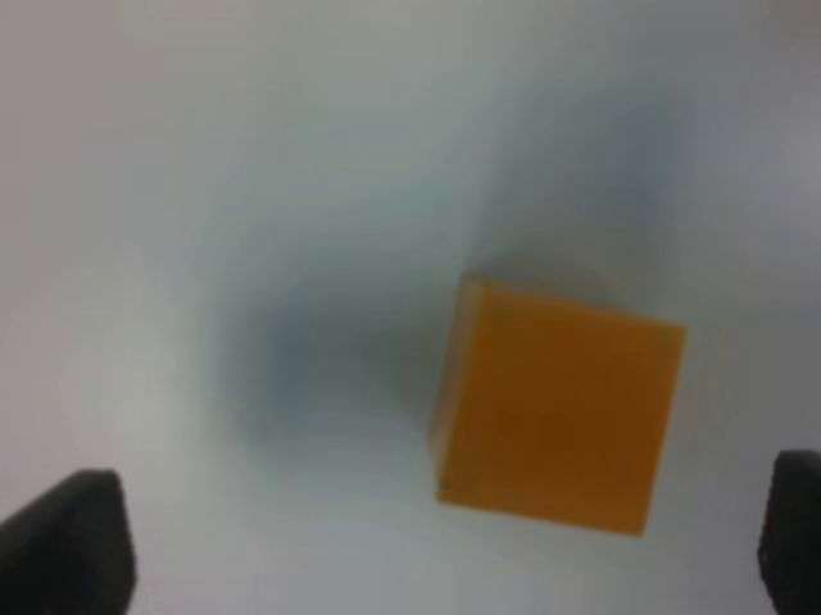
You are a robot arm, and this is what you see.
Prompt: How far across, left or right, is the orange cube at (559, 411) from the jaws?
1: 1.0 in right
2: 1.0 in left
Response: 1: 1.0 in right

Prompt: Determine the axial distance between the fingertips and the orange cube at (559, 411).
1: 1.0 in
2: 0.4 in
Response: 1: 1.0 in

